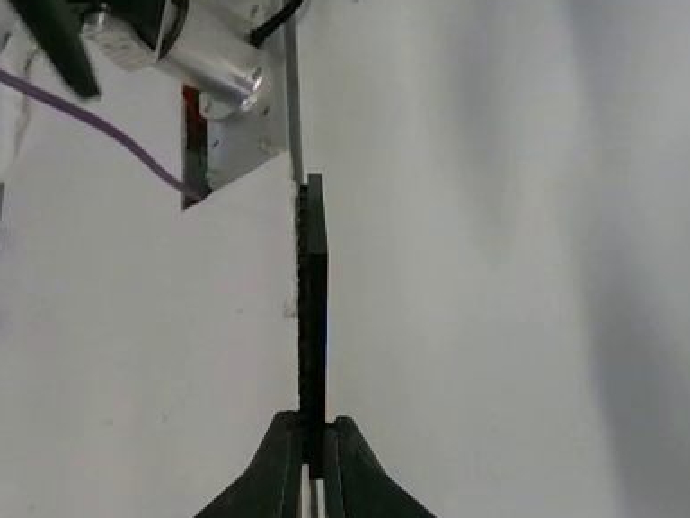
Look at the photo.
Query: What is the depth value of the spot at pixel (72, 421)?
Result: About 645 mm from the camera.
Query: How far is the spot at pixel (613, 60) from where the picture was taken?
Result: Maybe 373 mm.
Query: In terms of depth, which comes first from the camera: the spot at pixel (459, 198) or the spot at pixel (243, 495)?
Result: The spot at pixel (243, 495) is closer.
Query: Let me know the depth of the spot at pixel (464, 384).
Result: 381 mm.
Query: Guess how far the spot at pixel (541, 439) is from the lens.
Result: It's roughly 344 mm from the lens.
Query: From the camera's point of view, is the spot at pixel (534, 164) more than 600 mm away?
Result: No
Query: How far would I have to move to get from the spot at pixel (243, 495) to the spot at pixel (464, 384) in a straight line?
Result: Somewhere around 297 mm.
